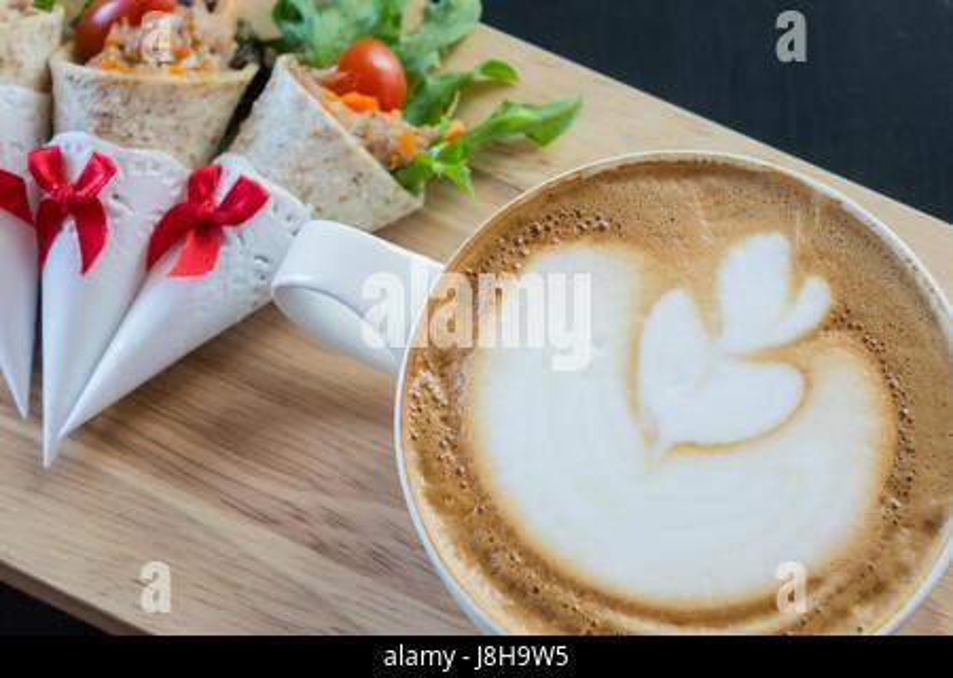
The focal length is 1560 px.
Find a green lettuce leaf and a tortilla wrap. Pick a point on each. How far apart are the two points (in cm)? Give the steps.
Green lettuce leaf: pixel (488, 134), depth ≈ 34.7 cm
Tortilla wrap: pixel (147, 106), depth ≈ 34.0 cm
Gap across the image ≈ 7.5 cm
Depth gap = 34.7 - 34.0 = 0.7 cm
Straight-line distance = sqrt(gap across the image^2 + depth gap^2) = sqrt(7.5^2 + 0.7^2) = 7.5 cm
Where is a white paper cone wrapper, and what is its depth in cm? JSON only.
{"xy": [106, 280], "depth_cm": 33.2}
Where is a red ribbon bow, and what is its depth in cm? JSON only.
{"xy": [70, 202], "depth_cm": 32.9}
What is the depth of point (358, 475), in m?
0.327
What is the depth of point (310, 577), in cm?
31.9
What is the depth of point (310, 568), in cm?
31.9
